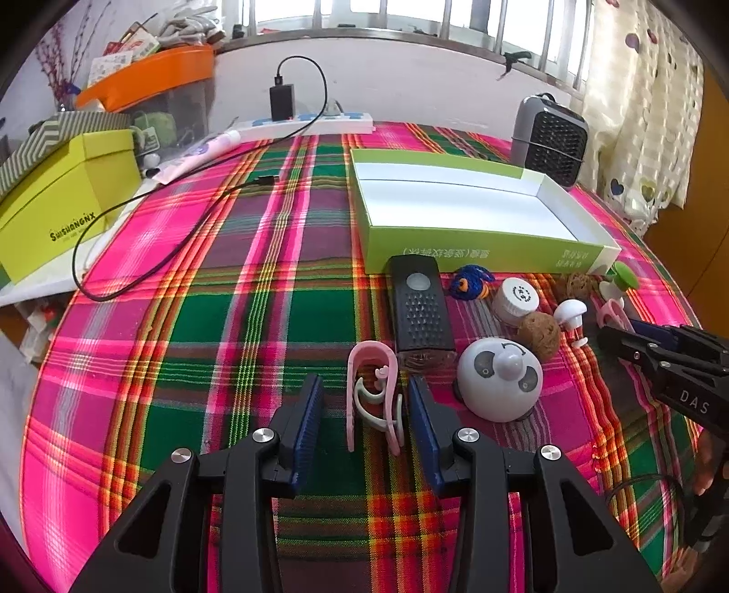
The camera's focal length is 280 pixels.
Kindly provide the distance between the spot at (x=370, y=380) and the spot at (x=136, y=434). Report lengths in mm. Format: JSON
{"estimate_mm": 129}
I want to know how far the spot at (x=361, y=94) is from the camera. Report lengths in mm. Format: JSON
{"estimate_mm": 477}
From the viewpoint of this shot, is the spot at (x=303, y=495) under 210 millimetres away? Format: JSON
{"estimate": true}
Camera-to-spot at (x=136, y=434) range, in mm? Format: JSON
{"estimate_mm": 99}
Could you check which is nearer to the camera, the spot at (x=406, y=371) or the spot at (x=329, y=237)? Format: JSON
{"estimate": "spot at (x=406, y=371)"}
Report the depth value at the spot at (x=346, y=468). Report lengths in mm. Format: JSON
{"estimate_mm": 104}
What's the z-distance of the spot at (x=370, y=380) from the camera, in mm? Format: JSON
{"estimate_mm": 127}
